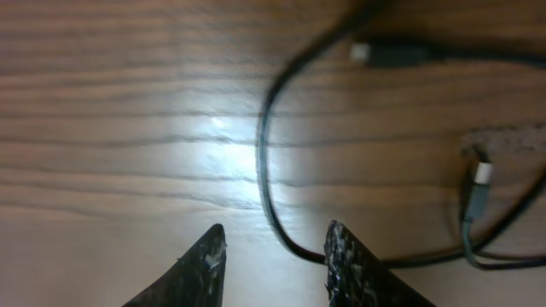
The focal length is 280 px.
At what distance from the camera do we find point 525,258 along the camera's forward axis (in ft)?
0.61

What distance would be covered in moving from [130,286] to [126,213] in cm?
8.4

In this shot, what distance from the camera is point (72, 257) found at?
0.19m

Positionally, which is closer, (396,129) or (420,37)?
(420,37)

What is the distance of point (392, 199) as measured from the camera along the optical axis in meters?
0.16

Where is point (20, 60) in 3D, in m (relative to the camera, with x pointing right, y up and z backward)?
(-0.106, 0.039, -0.117)

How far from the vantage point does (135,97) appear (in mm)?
126

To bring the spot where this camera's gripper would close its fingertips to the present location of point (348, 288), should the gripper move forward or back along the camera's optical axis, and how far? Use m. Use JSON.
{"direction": "back", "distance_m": 0.031}

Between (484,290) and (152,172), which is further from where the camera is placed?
(484,290)

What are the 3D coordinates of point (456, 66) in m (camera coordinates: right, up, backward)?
(0.079, 0.036, -0.116)

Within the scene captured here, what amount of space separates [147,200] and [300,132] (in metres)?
0.10

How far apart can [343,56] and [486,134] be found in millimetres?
83

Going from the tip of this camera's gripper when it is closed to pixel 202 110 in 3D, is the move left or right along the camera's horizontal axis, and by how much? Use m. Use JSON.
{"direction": "left", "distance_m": 0.031}

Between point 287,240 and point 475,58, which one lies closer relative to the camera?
point 475,58

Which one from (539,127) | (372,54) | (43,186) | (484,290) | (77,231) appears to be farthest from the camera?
(484,290)

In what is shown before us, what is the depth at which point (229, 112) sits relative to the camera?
129mm

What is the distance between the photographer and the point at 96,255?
0.629 ft

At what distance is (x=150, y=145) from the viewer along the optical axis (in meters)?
0.14

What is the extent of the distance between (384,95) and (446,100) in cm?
2.9

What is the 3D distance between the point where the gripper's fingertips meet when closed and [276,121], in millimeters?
62

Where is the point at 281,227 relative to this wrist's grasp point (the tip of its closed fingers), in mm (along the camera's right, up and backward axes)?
(7, -12, -77)

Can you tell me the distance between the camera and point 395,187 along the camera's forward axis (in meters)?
0.15

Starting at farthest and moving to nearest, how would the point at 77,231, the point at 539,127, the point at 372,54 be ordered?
the point at 77,231 > the point at 539,127 > the point at 372,54

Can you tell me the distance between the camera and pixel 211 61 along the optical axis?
0.12m

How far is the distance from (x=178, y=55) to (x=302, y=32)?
52 mm

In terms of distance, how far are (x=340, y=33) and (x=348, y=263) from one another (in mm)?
85

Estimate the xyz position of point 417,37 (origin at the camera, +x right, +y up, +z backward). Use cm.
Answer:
(5.9, 4.6, -10.9)
